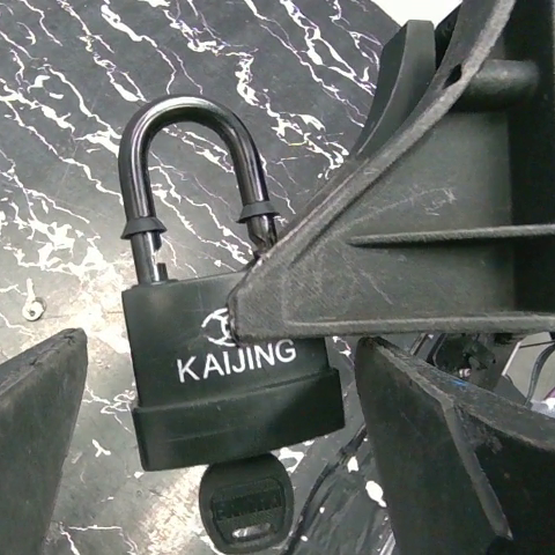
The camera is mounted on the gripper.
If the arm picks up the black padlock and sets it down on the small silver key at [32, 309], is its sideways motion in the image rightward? No.
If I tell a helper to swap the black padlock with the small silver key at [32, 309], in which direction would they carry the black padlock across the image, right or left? Left.
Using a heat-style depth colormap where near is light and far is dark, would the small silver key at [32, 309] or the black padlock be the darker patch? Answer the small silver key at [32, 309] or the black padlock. The small silver key.
